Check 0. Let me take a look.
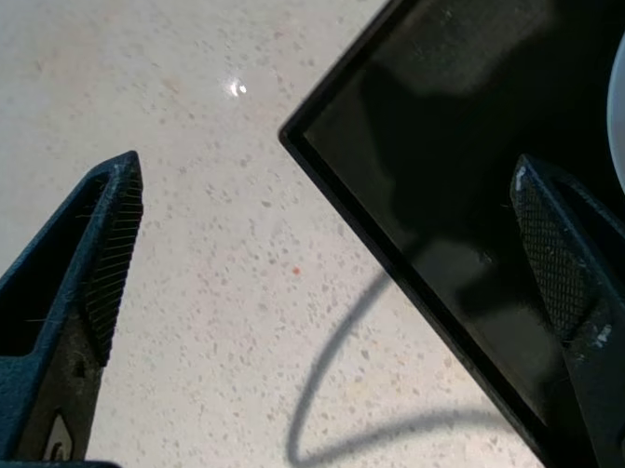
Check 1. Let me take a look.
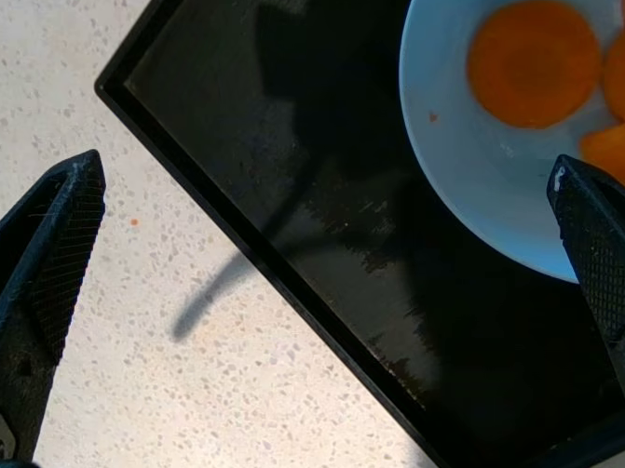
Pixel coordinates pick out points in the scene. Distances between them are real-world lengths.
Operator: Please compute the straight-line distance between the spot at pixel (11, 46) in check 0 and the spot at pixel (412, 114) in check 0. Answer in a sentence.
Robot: The actual distance between the spot at pixel (11, 46) in check 0 and the spot at pixel (412, 114) in check 0 is close to 0.312 m.
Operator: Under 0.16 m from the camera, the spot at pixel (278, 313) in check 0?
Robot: No
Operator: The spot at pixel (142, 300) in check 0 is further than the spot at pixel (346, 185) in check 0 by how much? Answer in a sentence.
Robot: The camera's distance to the spot at pixel (142, 300) in check 0 is greater than its distance to the spot at pixel (346, 185) in check 0 by 0.091 m.
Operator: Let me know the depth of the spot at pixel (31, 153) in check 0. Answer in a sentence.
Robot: From the lens, the spot at pixel (31, 153) in check 0 is about 0.416 m away.
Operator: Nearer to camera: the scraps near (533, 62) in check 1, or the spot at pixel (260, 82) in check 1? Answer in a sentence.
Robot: Between the scraps near (533, 62) in check 1 and the spot at pixel (260, 82) in check 1, the lens is nearest to the scraps near (533, 62) in check 1.
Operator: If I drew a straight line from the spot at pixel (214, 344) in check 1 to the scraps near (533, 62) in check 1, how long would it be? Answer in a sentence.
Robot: The spot at pixel (214, 344) in check 1 and the scraps near (533, 62) in check 1 sit about 0.203 m from each other.
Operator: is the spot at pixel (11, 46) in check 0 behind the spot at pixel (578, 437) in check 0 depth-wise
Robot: Yes
